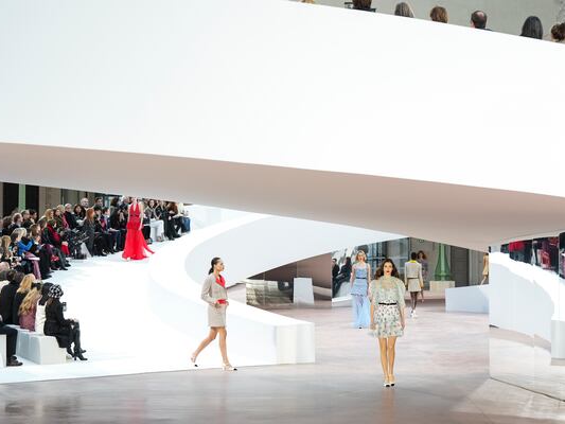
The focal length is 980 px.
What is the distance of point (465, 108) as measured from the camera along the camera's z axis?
8.03m

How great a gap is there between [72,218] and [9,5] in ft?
53.6

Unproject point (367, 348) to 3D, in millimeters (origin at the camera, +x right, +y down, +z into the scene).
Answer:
(1485, 2386, 17120)

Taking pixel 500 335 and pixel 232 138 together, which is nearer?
pixel 232 138

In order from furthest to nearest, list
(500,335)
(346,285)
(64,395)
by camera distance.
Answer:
1. (346,285)
2. (500,335)
3. (64,395)

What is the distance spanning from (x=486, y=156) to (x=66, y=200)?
31505 millimetres

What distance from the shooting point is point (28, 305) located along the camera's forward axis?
1483cm

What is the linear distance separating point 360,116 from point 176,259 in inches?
562

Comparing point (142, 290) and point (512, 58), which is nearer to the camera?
point (512, 58)

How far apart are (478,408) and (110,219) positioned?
51.8ft

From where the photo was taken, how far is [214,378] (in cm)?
1323

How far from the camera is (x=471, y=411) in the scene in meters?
10.6

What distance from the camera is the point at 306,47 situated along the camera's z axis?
772cm

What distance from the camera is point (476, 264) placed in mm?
39713

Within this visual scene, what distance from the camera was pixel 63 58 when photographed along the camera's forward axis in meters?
7.35

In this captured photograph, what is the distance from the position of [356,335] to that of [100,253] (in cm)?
777

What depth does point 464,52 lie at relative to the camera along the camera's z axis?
796 centimetres

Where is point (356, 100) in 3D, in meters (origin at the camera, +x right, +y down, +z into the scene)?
(0.60, -0.90, 7.84)

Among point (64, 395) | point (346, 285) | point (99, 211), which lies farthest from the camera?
point (346, 285)

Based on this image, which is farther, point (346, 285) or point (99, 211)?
point (346, 285)

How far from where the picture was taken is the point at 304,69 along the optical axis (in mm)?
7728

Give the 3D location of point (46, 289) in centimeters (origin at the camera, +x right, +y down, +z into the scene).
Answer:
(-362, 119, 1494)

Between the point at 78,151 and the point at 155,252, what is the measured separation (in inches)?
693
